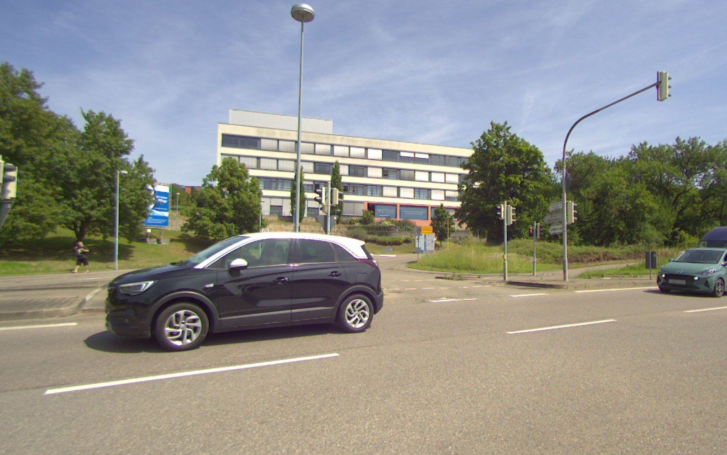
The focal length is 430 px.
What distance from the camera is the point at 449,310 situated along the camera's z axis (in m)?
8.87

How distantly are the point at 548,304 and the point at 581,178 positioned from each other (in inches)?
1467

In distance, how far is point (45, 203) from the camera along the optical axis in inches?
1110

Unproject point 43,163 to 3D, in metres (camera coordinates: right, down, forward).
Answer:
(-21.96, -4.18, 30.62)

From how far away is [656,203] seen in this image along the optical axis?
41.3 metres

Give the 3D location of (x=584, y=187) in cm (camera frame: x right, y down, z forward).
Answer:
(2095, -365, 3966)

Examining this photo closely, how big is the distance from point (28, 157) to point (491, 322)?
122 ft

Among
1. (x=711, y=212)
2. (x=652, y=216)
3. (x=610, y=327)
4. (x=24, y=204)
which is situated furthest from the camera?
(x=711, y=212)

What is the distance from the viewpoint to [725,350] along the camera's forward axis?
5.75m

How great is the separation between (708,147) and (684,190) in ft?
16.5

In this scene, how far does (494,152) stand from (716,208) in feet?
81.0

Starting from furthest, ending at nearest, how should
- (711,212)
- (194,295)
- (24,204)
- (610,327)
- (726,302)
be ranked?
(711,212) → (24,204) → (726,302) → (610,327) → (194,295)

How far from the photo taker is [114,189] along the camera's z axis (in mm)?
29887

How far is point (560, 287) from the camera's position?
13695 mm

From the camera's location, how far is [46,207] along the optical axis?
28.7 meters

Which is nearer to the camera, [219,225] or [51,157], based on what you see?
[51,157]

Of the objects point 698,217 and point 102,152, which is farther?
point 698,217

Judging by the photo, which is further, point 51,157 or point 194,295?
point 51,157

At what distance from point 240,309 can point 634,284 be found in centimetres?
1448

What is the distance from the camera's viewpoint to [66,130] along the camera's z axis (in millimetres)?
32239

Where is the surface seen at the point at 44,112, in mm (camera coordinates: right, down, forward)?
(-22251, -7739, 31222)

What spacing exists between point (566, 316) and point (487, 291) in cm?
441

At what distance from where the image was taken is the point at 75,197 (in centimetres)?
3053
